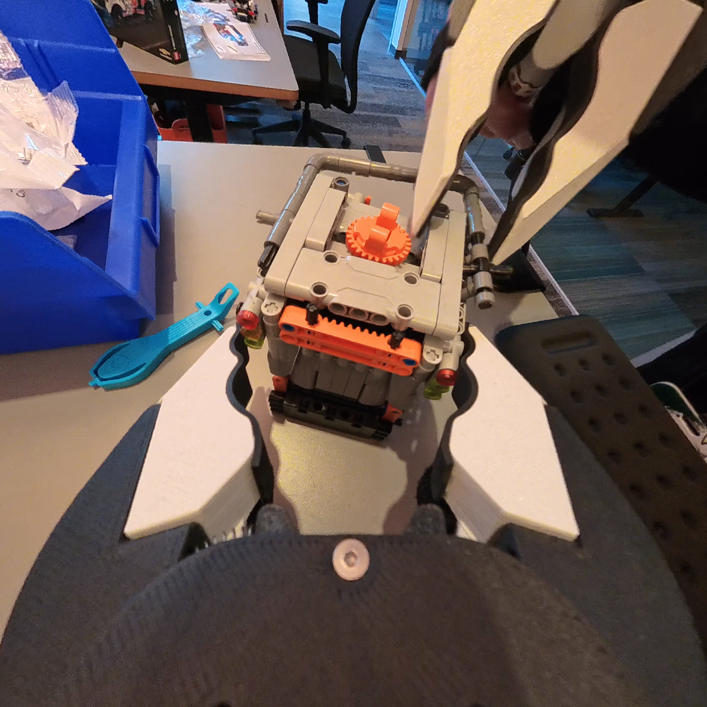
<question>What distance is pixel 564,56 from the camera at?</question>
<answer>approximately 12.2 cm</answer>
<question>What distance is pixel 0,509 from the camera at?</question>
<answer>approximately 14.2 cm</answer>
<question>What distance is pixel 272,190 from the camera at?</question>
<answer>approximately 29.0 cm</answer>
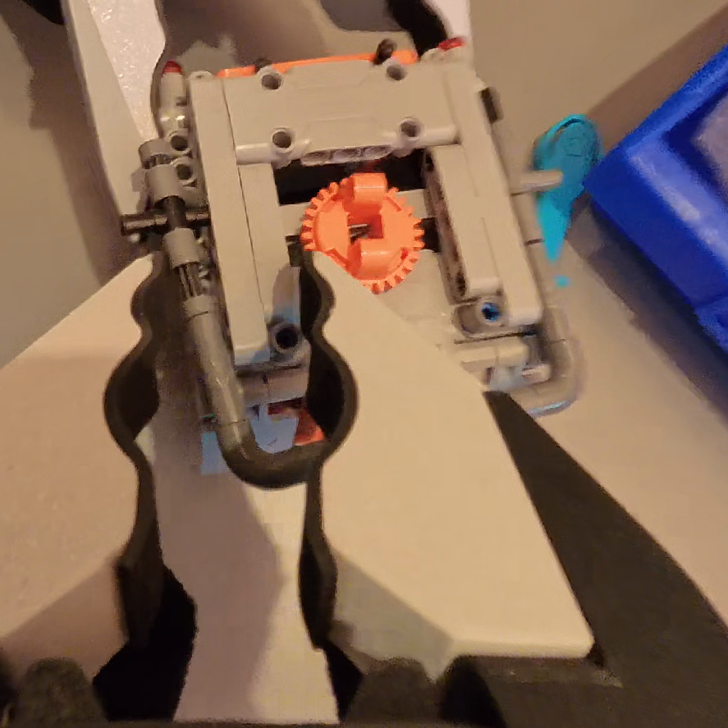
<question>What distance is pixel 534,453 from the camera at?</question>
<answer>approximately 9.1 cm</answer>
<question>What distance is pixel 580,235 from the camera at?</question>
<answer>approximately 29.6 cm</answer>
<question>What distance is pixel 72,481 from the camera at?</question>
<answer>approximately 7.4 cm</answer>
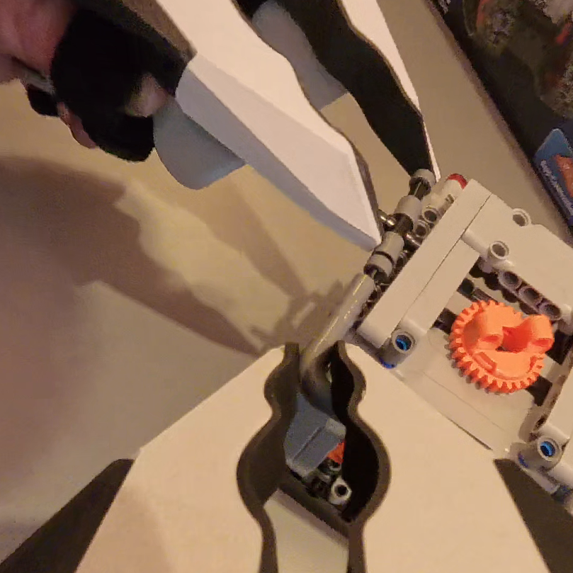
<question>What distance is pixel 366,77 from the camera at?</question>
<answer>approximately 18.4 cm</answer>
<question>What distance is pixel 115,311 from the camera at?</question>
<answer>approximately 25.5 cm</answer>
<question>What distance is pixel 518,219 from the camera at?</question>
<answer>approximately 18.7 cm</answer>
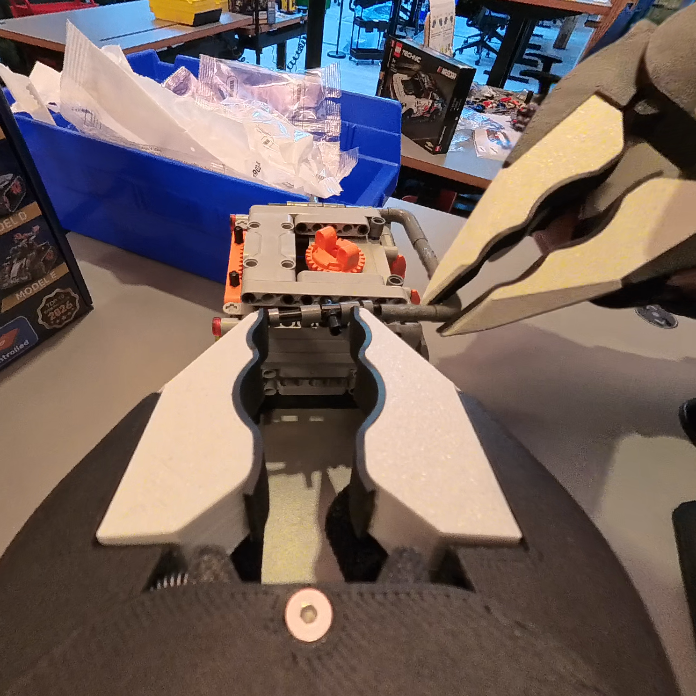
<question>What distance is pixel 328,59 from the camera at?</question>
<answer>approximately 421.1 cm</answer>
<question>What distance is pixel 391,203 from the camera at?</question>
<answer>approximately 44.3 cm</answer>
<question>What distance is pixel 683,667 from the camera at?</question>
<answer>approximately 18.7 cm</answer>
